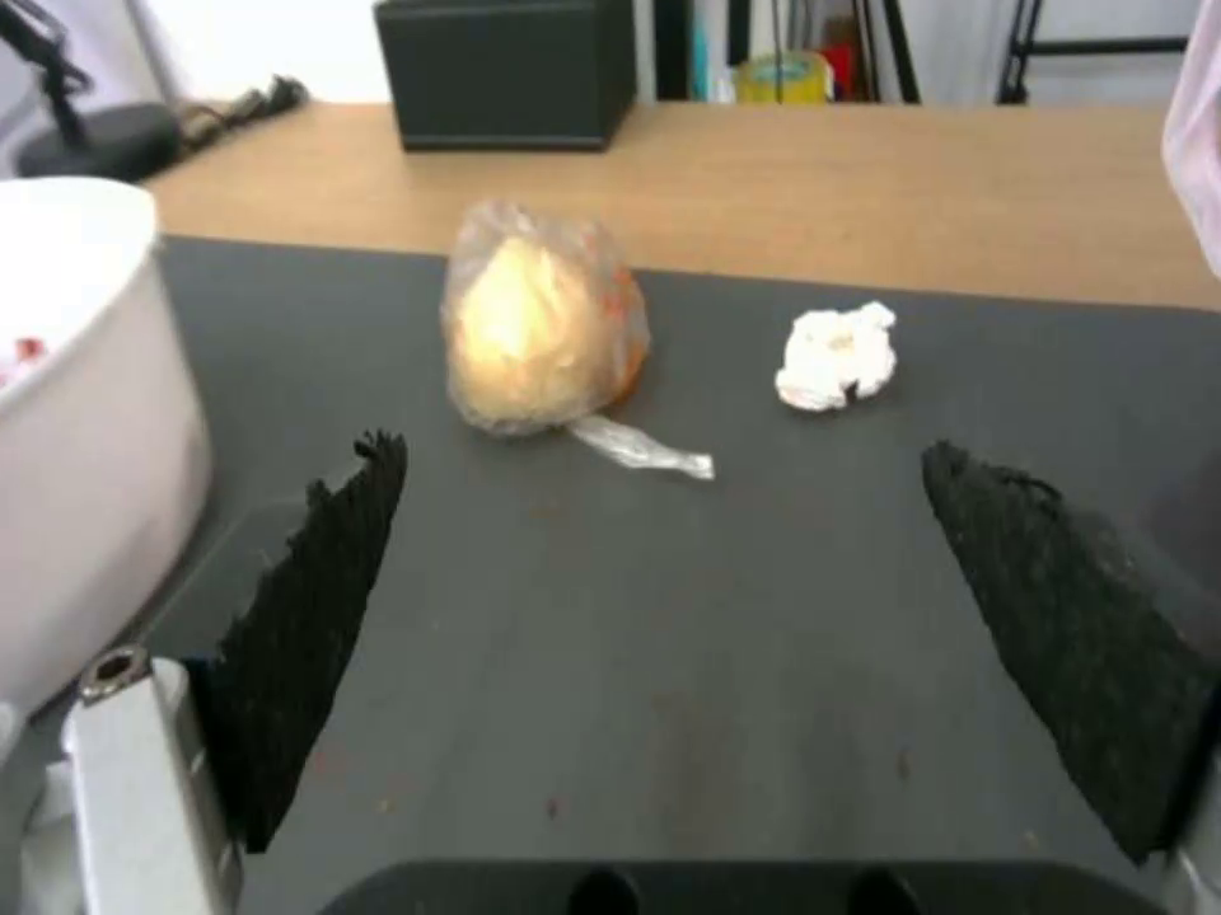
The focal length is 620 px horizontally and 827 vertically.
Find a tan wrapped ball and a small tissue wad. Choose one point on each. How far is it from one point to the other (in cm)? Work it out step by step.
Tan wrapped ball: pixel (544, 318), depth ≈ 27.4 cm
Small tissue wad: pixel (838, 356), depth ≈ 28.6 cm
Gap in the image plane ≈ 13.5 cm
Depth gap = 28.6 - 27.4 = 1.2 cm
Distance = √(gap in the image plane² + depth gap²) = √(13.5² + 1.2²) = 13.6 cm
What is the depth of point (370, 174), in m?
0.552
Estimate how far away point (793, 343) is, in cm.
29.6
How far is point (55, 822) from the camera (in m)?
0.063
